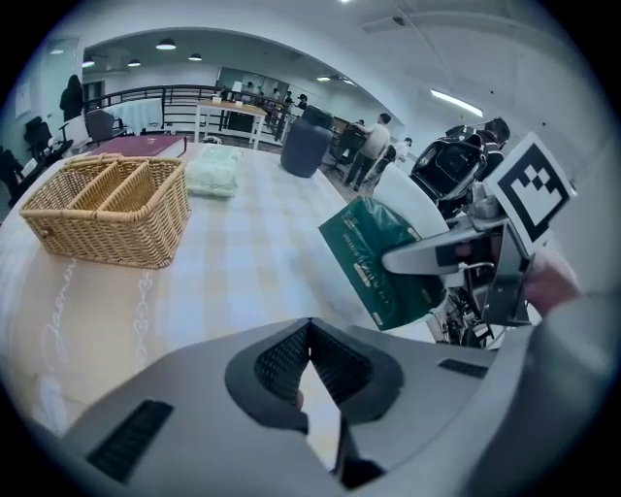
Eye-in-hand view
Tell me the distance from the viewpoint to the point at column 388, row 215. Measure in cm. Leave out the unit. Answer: 14.4
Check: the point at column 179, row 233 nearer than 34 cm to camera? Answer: yes
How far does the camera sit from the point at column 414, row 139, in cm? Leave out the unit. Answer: 295.0
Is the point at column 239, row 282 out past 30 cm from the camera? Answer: no
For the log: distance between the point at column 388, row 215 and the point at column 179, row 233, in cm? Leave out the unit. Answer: 27.5
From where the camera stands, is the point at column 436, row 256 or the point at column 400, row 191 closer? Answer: point at column 436, row 256
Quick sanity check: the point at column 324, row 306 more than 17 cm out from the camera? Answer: yes
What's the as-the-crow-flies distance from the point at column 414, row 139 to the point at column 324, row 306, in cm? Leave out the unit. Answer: 499.5
